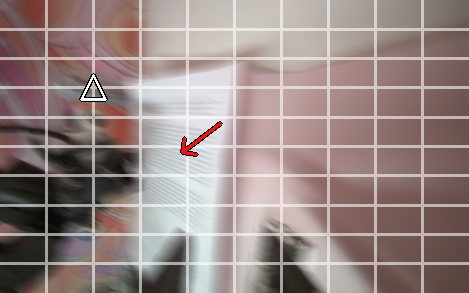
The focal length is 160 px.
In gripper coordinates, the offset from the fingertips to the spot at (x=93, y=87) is 0.24 metres left, 0.04 metres up and 0.26 metres forward.
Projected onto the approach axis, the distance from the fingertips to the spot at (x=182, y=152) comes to 0.12 metres.
